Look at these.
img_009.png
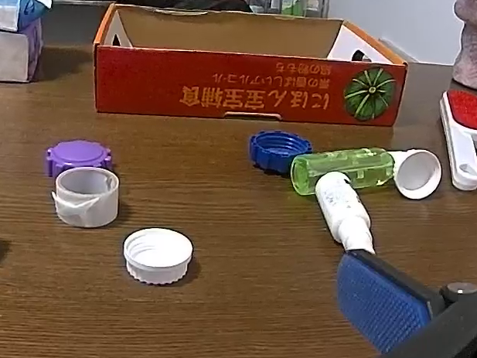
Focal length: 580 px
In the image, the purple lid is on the left.
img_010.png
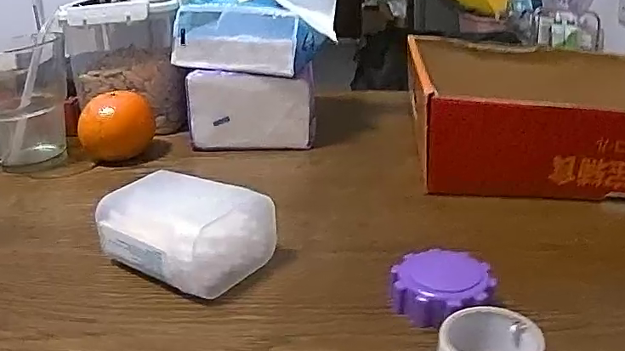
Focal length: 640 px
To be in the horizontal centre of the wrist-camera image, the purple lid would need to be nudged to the left.
